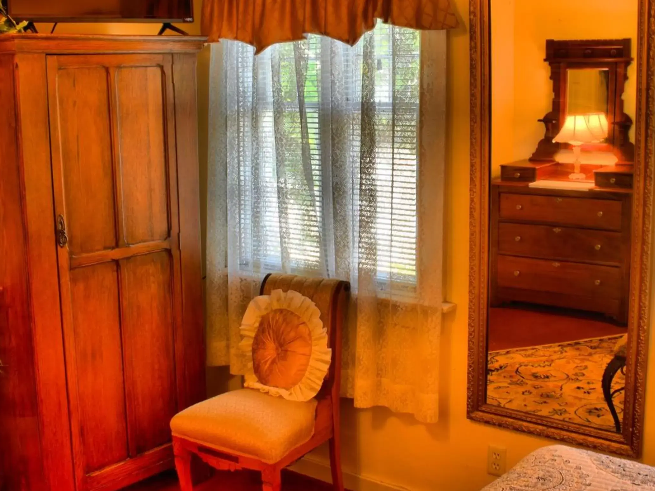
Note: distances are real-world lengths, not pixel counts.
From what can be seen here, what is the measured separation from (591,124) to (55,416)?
2068mm

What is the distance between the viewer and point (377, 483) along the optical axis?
11.7ft

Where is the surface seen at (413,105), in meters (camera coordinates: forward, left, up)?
(3.13, -0.30, 0.49)

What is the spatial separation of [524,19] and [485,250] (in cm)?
78

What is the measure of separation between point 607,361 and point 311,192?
1263 millimetres

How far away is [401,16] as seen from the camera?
9.91ft

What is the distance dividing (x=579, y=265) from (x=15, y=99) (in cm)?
192

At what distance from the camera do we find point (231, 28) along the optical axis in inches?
135

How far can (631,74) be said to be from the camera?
270 centimetres

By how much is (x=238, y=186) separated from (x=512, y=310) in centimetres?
123

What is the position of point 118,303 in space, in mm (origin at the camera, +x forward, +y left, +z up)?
(3327, 778, -216)

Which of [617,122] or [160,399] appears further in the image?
[160,399]

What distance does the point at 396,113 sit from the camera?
315 centimetres

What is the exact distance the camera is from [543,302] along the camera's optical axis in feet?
9.78

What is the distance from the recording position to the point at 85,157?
315 cm

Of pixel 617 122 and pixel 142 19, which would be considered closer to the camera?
pixel 617 122

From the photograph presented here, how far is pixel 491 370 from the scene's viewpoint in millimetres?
3153

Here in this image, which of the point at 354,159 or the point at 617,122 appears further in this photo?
the point at 354,159

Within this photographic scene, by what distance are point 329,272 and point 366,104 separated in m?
0.68

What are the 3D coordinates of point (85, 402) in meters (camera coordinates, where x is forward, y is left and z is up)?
(3.27, 0.89, -0.57)

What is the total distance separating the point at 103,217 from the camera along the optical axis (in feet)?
10.6
